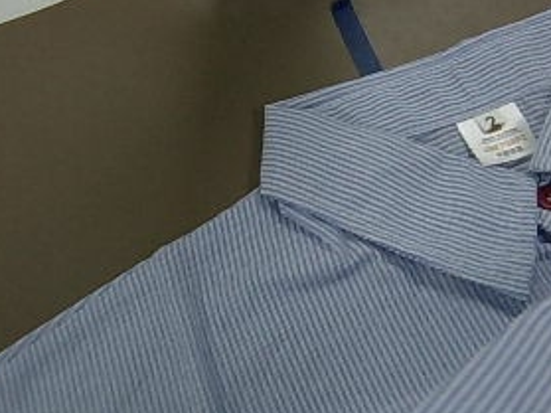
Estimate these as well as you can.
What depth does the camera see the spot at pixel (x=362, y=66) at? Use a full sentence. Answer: In camera coordinates, the spot at pixel (x=362, y=66) has a depth of 15.4 in.
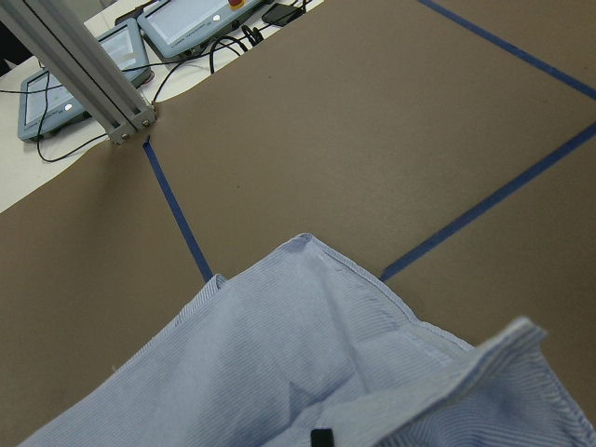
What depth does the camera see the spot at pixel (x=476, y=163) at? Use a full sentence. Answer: In camera coordinates, the spot at pixel (x=476, y=163) has a depth of 15.5 in.
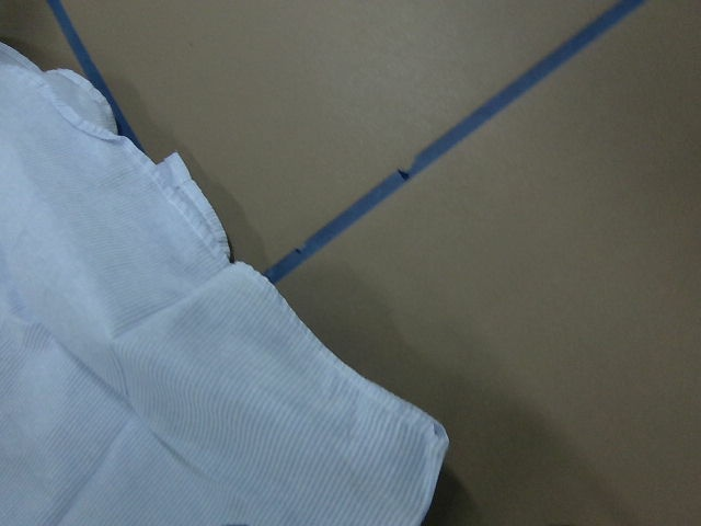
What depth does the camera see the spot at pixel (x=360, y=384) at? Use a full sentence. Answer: In camera coordinates, the spot at pixel (x=360, y=384) has a depth of 9.0 in.
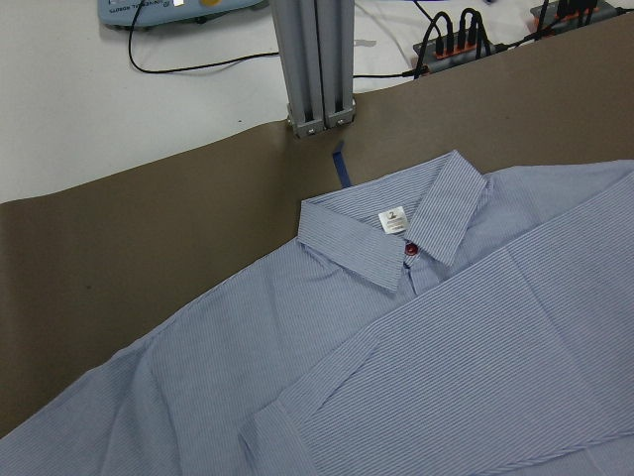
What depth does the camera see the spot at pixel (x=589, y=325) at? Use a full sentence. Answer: In camera coordinates, the spot at pixel (x=589, y=325) has a depth of 16.0 in.
